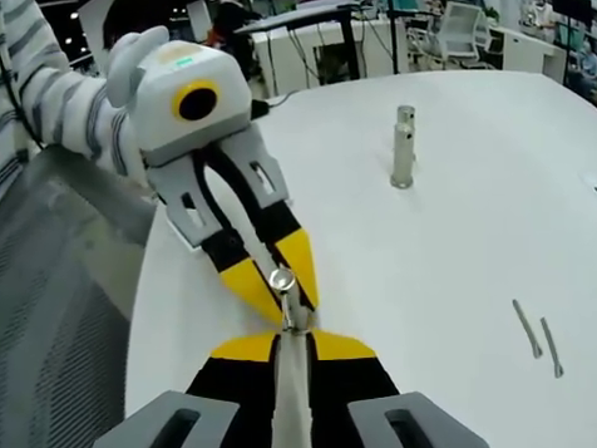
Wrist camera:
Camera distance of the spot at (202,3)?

Looks like 350.0 centimeters.

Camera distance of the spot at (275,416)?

Looks like 13.6 centimeters.

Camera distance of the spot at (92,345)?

Looks like 17.8 centimeters.

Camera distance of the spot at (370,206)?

Looks like 24.9 centimeters.

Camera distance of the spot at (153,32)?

Looks like 11.1 centimeters.

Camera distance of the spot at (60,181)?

Looks like 21.0 centimeters.

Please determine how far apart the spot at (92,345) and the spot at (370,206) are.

30.5 centimeters or so.

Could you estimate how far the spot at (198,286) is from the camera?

About 21.8 centimeters from the camera.

